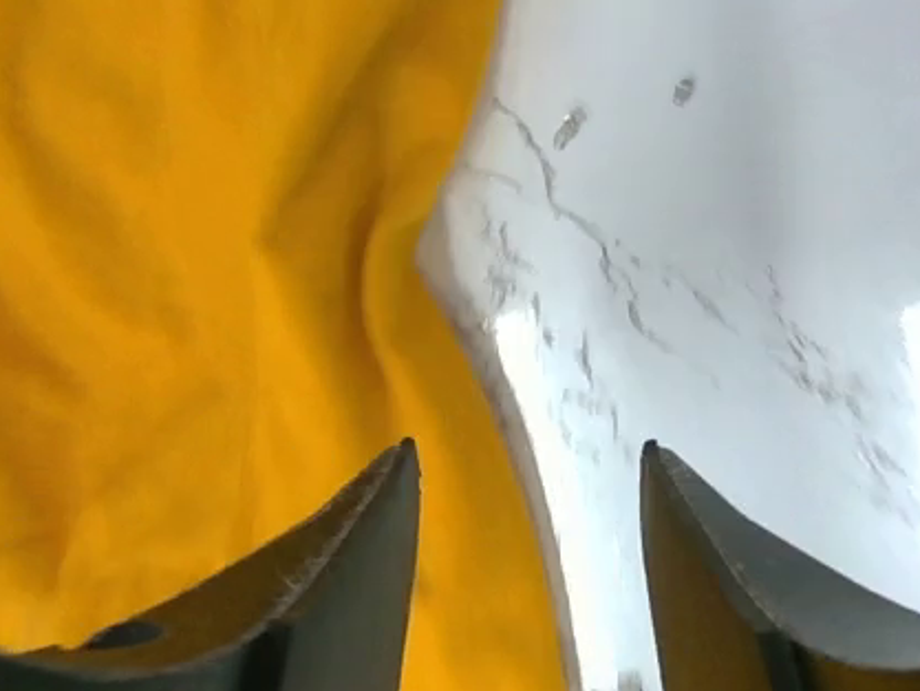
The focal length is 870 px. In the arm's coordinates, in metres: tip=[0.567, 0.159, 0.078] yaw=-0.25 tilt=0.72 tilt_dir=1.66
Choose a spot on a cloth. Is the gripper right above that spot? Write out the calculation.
Cloth: pixel (162, 58)
Spot straight below the gripper: (600, 386)
Gap right in the image ≈ -0.104 m
Gap up in the image ≈ 0.078 m
Image right, in the arm's axes = (cos(yaw), sin(yaw)) = (cos(-0.25), sin(-0.25)) = (0.969, -0.247)
Image up, in the arm's axes = (-sin(yaw), cos(yaw)) = (0.247, 0.969)
Move = gap right × image right + gap up × image up = -0.104 × (0.969, -0.247) + 0.078 × (0.247, 0.969) = (-0.082, 0.101) m
Goal = tip + move = (0.567, 0.159) + (-0.082, 0.101) = (0.485, 0.260) m
Distance to move = √((-0.082)² + 0.101²) = 0.130 m
Lined up (within 0.02 m)? 0.130 ≥ 0.02, so no
